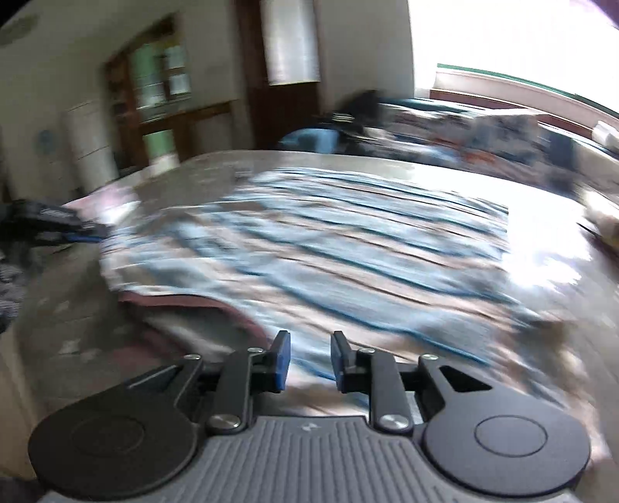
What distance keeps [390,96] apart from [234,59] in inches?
62.23

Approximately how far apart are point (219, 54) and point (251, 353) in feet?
10.355

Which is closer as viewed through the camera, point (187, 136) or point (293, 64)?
point (293, 64)

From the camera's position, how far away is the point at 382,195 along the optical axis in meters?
0.422

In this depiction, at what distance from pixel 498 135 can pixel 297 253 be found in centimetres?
177.7

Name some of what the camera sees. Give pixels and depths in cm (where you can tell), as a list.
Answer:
- maroon-lined hem (193, 300)
- striped shirt (329, 248): 31.7 cm

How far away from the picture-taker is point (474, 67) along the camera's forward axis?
1.814 m

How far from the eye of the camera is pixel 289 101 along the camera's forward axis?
2406mm

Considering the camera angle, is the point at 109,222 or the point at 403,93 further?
the point at 403,93

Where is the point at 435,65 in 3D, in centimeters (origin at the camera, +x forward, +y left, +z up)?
(199.4, -117.3, 187.5)

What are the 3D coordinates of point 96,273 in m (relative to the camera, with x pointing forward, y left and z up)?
(0.323, 0.300, -0.009)

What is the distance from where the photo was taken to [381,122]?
5.758 feet

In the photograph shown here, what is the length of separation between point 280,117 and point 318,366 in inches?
111.30

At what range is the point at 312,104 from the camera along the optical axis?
2.282m

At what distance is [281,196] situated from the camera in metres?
0.441

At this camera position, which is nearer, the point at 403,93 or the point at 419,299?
the point at 419,299

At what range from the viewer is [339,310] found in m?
0.235

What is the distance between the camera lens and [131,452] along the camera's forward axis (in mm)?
39
